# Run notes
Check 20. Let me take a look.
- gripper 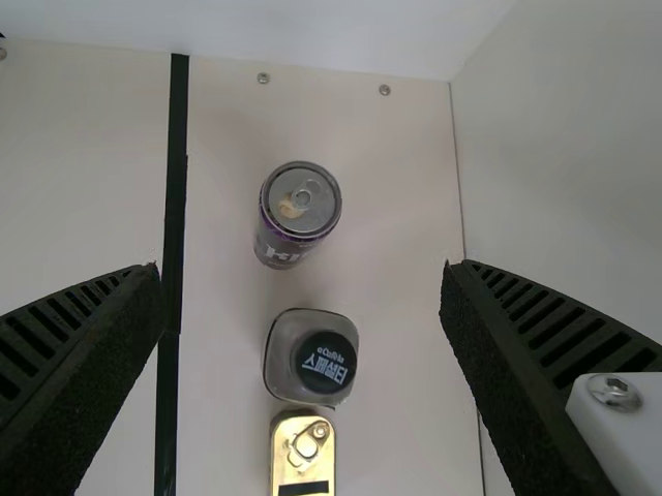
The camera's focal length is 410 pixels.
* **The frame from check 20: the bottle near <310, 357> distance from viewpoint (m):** 0.242
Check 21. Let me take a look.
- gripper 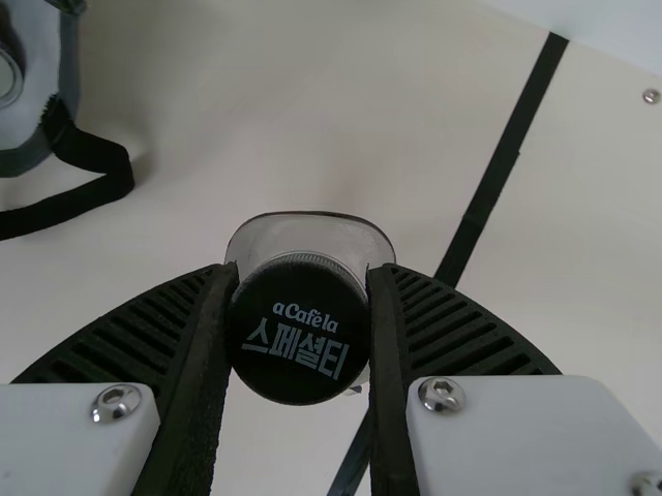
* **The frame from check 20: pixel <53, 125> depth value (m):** 0.392
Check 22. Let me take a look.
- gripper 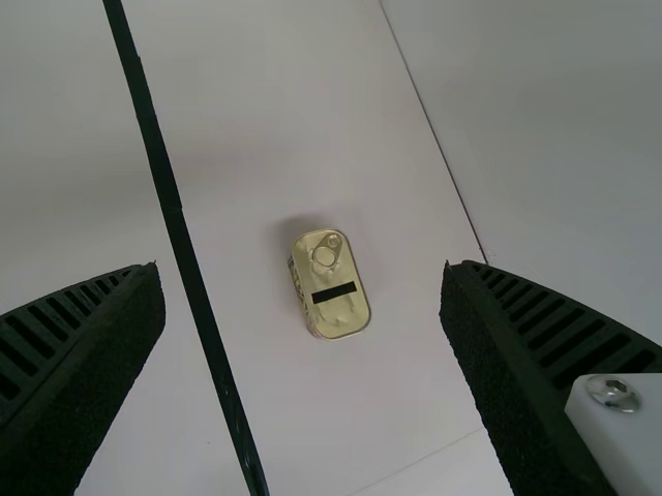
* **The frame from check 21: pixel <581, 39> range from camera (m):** 0.344
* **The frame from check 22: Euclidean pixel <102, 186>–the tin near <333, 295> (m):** 0.249
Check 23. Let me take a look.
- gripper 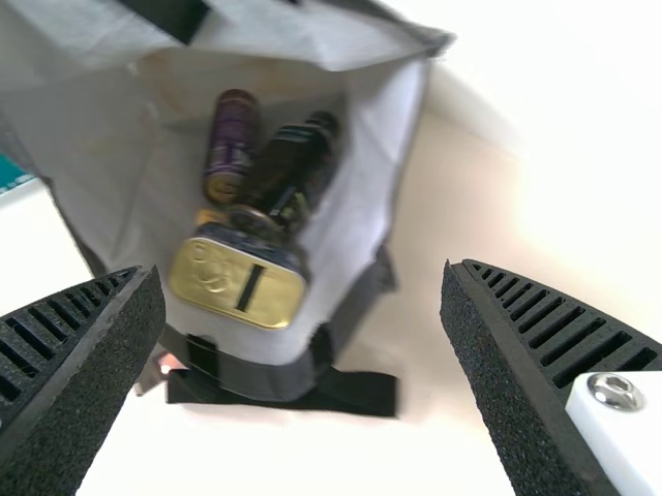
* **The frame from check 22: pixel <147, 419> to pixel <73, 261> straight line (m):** 0.159
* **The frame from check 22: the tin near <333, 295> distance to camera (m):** 0.373
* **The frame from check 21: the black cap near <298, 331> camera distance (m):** 0.099
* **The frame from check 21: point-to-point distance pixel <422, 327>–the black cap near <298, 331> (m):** 0.030
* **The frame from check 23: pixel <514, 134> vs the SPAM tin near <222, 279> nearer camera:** SPAM tin near <222, 279>
